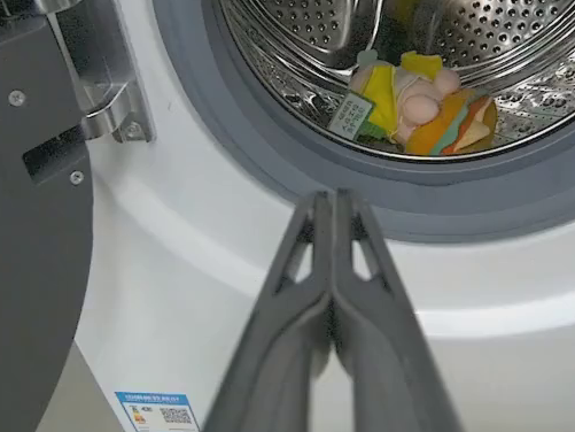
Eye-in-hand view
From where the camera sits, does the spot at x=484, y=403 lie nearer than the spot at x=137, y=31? no
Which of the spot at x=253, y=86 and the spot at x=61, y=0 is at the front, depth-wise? That would be the spot at x=61, y=0.
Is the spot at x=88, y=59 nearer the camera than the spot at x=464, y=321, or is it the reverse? Should be the spot at x=88, y=59.
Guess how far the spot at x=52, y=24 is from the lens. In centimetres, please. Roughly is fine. About 30 centimetres from the camera.
